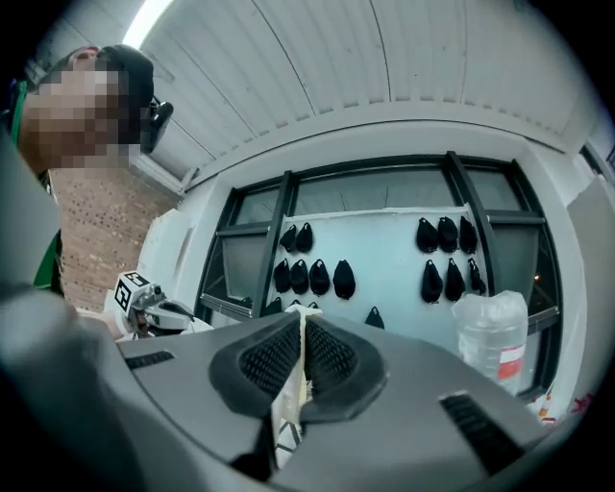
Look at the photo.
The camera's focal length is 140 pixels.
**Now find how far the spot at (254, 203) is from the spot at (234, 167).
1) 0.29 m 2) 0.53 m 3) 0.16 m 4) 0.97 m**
2) 0.53 m

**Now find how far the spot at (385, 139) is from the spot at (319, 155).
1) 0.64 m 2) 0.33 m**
1) 0.64 m

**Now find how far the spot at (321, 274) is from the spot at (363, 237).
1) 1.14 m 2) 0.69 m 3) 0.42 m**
3) 0.42 m

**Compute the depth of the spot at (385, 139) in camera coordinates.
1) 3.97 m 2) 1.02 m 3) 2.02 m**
2) 1.02 m

